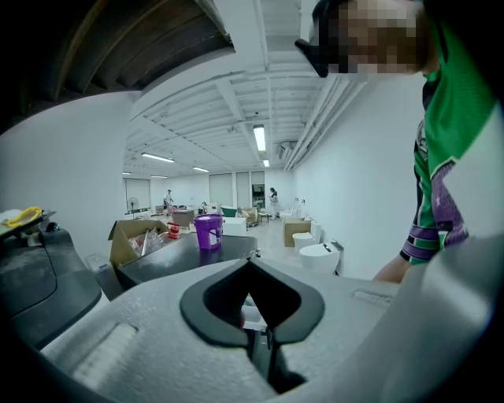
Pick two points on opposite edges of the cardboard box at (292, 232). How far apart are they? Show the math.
Actual size ≈ 57.1 cm
Endpoints: (283, 232), (305, 232)
Size in pixels = 305 - 283 = 22 px
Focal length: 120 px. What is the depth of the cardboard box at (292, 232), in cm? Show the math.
Depth = focal length * actual size / size in pixels = 120 * 57.1 / 22 = 311.5 cm
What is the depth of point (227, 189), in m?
4.858
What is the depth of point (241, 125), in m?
2.014
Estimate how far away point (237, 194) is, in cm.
484.1
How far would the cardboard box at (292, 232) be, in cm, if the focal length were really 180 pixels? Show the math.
Depth = focal length * actual size / size in pixels = 180 * 57.1 / 22 = 467.2 cm
